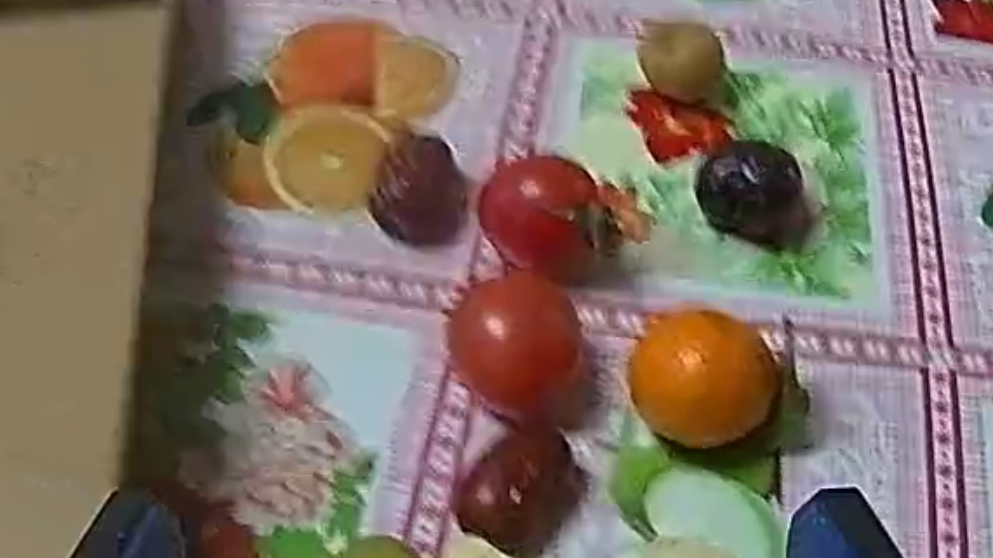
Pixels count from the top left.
Does the tomato at (512, 329) fit in 16 millimetres of space side to side?
(a) Yes
(b) No
Answer: (b)
